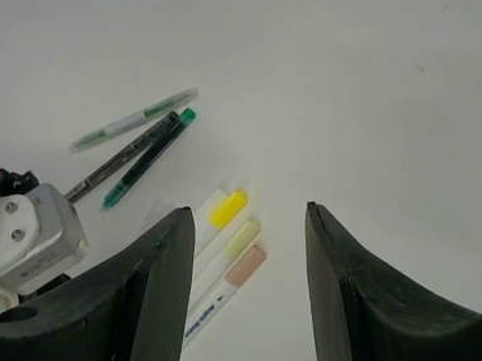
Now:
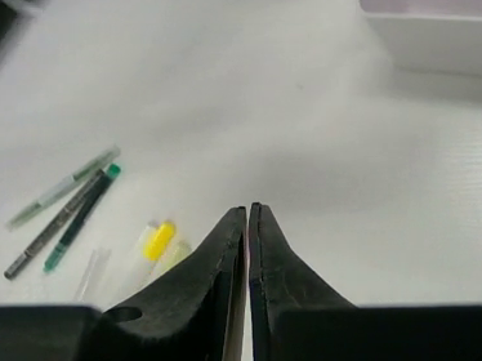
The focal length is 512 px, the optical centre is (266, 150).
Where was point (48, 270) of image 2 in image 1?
[107, 206]
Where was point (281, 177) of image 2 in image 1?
[379, 173]
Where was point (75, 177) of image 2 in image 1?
[146, 113]
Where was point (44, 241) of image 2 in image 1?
[106, 174]
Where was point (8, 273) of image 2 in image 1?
[68, 197]
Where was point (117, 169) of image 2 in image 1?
[192, 115]
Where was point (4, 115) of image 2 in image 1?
[80, 24]
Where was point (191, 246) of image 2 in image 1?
[261, 226]
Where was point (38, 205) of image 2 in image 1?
[103, 134]
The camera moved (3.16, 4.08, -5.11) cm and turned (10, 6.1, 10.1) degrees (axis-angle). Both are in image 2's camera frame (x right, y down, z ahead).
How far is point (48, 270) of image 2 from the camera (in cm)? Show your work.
In image 1: (107, 206)
Lens distortion: small
Corrected for the turn = (107, 206) rotated by (-10, -6.1, -10.1) degrees = (59, 338)
Parallax in y = 338 - 270 = 68 px
Pixels from centre = 338 - 150 = 188 px
Depth = (focal length * move down - pixels from centre * move ahead) / parallax = (512 * 4.08 - 188 * (-5.11)) / 68 = (2088.96 - (-960.68)) / 68 = 3049.64 / 68 = 44.8 cm
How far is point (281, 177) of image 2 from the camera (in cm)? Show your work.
In image 1: (379, 173)
Lens distortion: small
Corrected for the turn = (379, 173) rotated by (-10, -6.1, -10.1) degrees = (335, 247)
Parallax in y = 247 - 177 = 70 px
Pixels from centre = 247 - 150 = 97 px
Depth = (focal length * move down - pixels from centre * move ahead) / parallax = (512 * 4.08 - 97 * (-5.11)) / 70 = (2088.96 - (-495.67)) / 70 = 2584.63 / 70 = 36.9 cm
